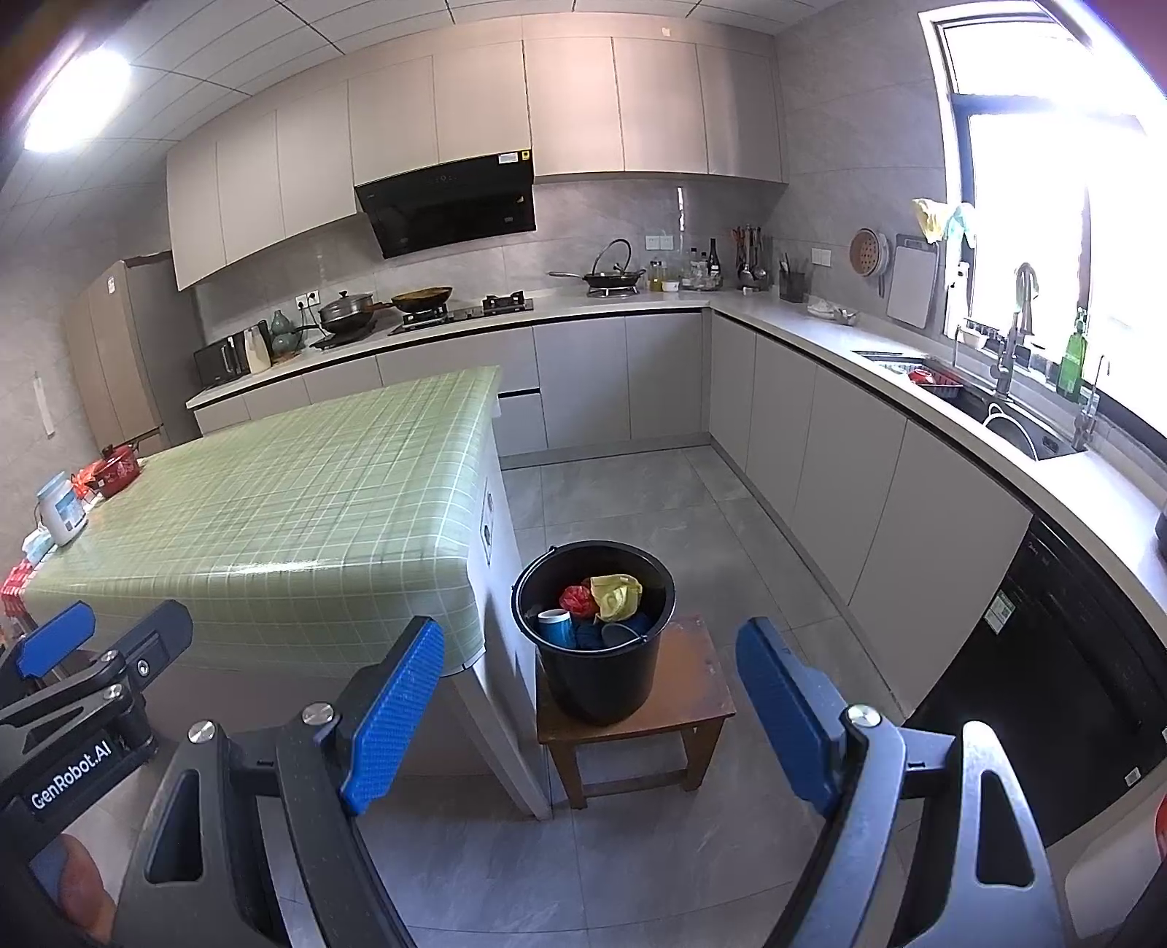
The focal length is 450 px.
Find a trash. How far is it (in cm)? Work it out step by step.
Position in the image: (606, 595)
Endpoints: (614, 574), (620, 622)
Size in pixels = √((620 − 614)² + (622 − 574)²) = 48 px
Actual size ≈ 8.0 cm
Depth = focal length × actual size ÷ size in pixels = 450 × 8.0 ÷ 48 = 75.0 cm
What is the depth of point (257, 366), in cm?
179.4
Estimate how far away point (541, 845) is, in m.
0.796
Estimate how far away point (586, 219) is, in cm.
203.3
